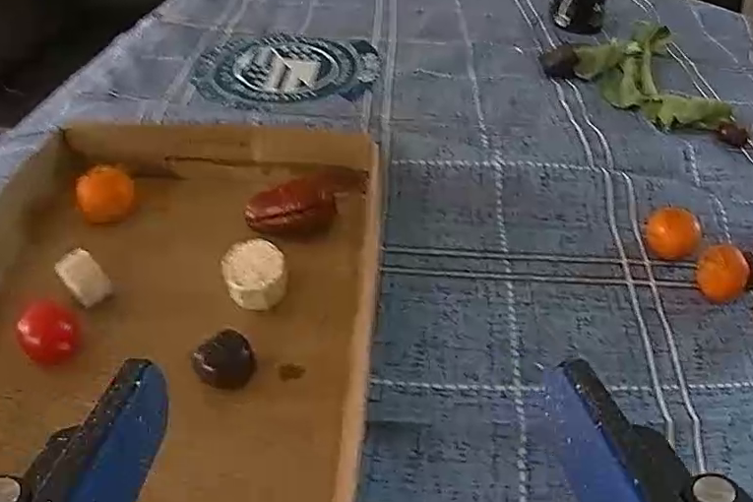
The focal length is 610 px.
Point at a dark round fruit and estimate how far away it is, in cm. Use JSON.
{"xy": [223, 357], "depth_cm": 24.0}
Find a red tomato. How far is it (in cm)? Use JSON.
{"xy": [48, 331], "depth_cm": 23.9}
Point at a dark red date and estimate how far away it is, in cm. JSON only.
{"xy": [289, 210], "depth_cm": 31.6}
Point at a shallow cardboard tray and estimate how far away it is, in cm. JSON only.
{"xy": [361, 331], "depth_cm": 24.2}
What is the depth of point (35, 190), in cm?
32.4
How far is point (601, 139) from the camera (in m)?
0.410
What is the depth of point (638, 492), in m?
0.071
